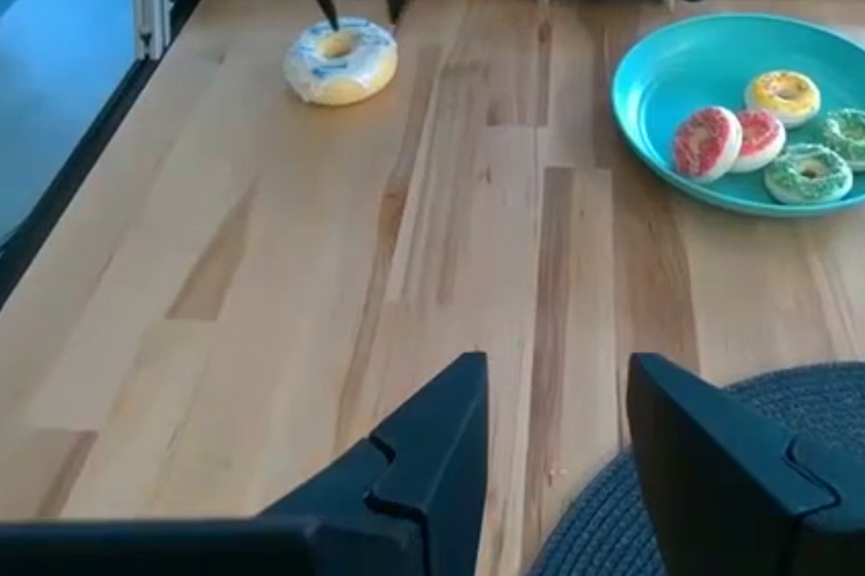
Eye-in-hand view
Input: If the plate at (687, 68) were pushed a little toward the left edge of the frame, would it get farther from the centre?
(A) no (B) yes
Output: A
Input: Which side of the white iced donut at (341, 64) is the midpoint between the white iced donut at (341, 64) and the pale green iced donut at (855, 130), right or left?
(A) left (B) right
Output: B
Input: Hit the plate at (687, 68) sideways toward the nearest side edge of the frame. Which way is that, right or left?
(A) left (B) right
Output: B
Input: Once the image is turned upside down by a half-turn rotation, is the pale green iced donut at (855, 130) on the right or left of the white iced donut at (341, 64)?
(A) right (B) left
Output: B
